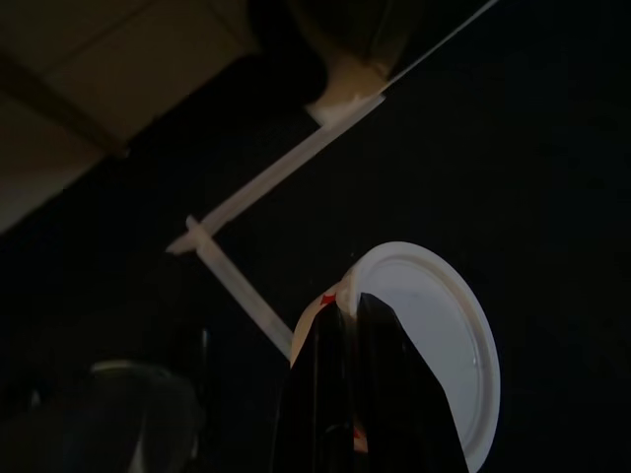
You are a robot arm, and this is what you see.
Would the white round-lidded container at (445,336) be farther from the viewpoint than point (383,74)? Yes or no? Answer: No
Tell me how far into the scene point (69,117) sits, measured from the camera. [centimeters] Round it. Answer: 54 cm
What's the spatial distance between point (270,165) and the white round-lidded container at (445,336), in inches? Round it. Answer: 23 in
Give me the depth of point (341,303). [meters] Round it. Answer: 0.10 m
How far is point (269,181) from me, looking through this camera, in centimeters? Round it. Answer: 69 cm
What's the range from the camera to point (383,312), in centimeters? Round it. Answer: 9 cm
